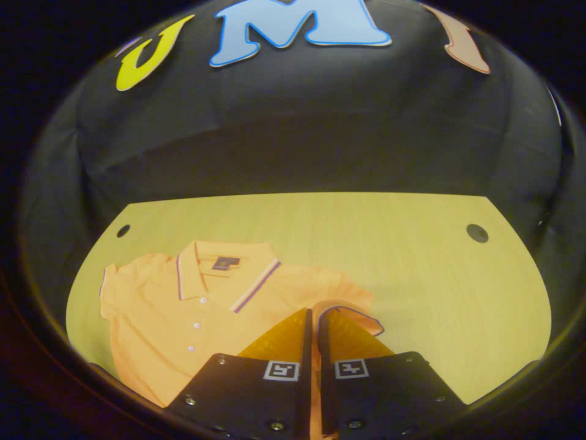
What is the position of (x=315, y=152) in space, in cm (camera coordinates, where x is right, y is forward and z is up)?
(4.4, 37.4, 15.6)

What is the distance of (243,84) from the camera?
0.282m

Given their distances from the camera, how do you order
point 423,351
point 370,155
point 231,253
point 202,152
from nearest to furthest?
1. point 423,351
2. point 231,253
3. point 370,155
4. point 202,152

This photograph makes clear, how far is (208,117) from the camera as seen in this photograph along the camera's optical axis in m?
0.338

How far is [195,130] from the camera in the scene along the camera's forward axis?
0.363 m

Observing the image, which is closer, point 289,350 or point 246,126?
point 289,350

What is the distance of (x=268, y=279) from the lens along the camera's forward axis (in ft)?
0.845

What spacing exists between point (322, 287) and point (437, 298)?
6.33 inches

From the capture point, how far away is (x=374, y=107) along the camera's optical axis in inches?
11.14

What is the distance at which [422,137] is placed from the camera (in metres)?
0.299

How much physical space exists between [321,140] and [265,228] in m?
0.221

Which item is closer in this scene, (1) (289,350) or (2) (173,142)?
(1) (289,350)

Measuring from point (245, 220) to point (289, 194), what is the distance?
0.127 metres

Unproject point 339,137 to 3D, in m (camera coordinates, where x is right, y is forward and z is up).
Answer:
(0.086, 0.341, 0.183)

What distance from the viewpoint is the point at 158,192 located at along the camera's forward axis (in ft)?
1.714

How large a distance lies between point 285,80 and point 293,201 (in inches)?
11.34

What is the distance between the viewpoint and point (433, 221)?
0.309 meters

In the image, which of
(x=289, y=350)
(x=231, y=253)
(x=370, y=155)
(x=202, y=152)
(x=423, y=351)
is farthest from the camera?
(x=202, y=152)

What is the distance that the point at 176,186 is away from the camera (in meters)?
0.492

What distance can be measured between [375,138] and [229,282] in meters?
0.383

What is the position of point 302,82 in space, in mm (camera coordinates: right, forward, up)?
(8, 271, 280)

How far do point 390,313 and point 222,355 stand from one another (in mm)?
207

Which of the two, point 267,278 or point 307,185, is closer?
point 267,278
